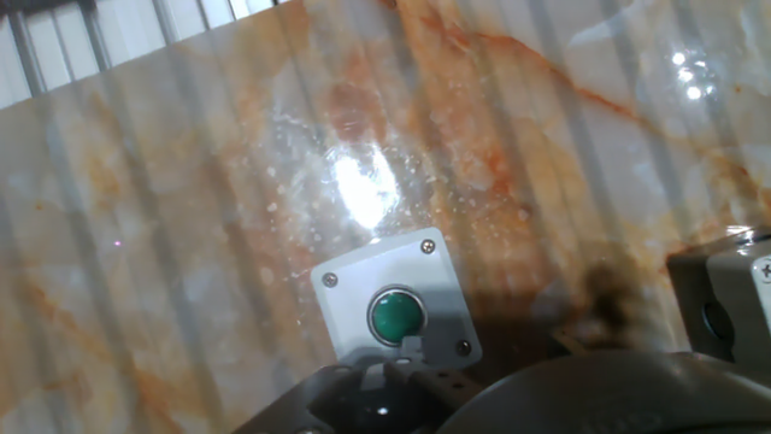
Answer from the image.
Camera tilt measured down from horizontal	87°
